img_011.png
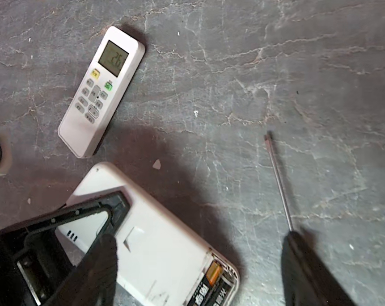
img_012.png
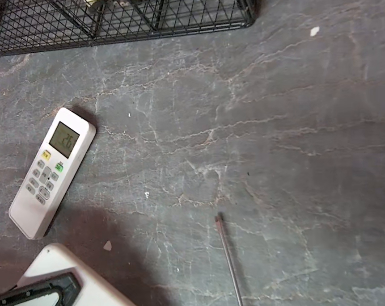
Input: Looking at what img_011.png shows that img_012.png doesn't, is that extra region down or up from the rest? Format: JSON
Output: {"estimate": "down"}
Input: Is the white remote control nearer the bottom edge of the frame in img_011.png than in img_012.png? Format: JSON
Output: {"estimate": "no"}
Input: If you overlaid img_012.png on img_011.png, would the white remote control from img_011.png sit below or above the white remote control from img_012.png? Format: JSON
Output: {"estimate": "above"}
